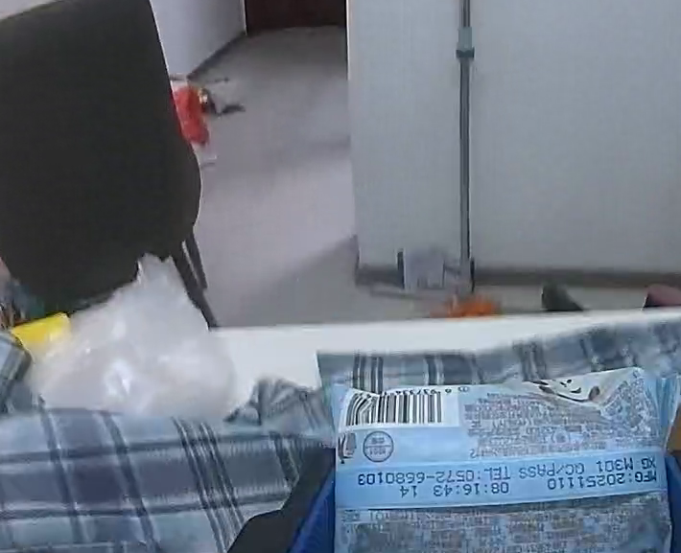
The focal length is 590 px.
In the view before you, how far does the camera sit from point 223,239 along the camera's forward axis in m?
1.913

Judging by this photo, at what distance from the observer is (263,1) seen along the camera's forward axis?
3722 millimetres

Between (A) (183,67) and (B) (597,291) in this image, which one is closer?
(B) (597,291)

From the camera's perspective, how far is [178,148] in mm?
1028

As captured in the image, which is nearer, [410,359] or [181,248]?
[410,359]

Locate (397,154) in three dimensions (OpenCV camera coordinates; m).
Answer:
(0.125, -0.282, 1.346)

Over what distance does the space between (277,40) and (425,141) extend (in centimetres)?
283.1

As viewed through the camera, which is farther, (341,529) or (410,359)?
(410,359)

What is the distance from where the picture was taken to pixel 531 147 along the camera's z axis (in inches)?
49.65

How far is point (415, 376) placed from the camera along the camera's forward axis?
0.329 metres

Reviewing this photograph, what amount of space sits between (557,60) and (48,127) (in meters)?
0.987

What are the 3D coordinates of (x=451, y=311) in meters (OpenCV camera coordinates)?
(0.277, 0.087, 1.457)

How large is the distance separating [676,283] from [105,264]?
1.379 m

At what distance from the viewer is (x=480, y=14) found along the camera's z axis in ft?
3.649

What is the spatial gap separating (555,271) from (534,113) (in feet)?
1.463

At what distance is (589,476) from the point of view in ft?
0.309

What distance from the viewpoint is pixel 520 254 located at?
1441 mm

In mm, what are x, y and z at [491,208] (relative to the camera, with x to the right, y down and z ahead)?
(359, -165, 1377)

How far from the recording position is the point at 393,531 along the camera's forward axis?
0.099m

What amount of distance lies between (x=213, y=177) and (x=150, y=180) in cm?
130.7

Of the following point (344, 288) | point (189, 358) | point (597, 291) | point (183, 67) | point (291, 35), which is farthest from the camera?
point (291, 35)

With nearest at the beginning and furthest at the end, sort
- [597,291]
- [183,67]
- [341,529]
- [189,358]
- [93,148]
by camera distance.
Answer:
[341,529]
[189,358]
[93,148]
[597,291]
[183,67]

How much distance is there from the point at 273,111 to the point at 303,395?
8.451 feet
